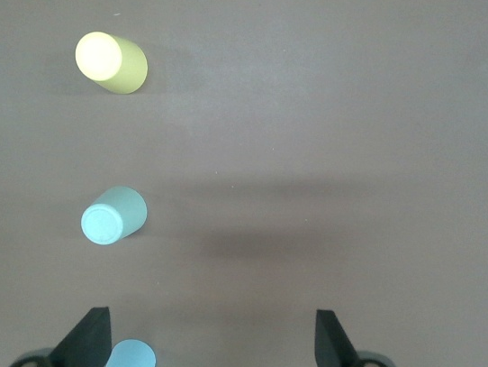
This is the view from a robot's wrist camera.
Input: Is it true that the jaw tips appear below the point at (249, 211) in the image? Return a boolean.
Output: True.
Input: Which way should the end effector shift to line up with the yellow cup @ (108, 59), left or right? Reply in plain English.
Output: From what I can see, left.
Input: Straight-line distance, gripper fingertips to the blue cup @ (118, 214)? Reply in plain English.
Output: That's about 32.9 centimetres.
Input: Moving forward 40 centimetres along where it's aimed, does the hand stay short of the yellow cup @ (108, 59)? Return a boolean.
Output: false
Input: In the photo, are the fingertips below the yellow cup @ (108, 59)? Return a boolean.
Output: True.
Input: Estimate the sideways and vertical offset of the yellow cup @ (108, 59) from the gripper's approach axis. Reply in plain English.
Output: Go 14.4 centimetres to the left and 18.7 centimetres up.
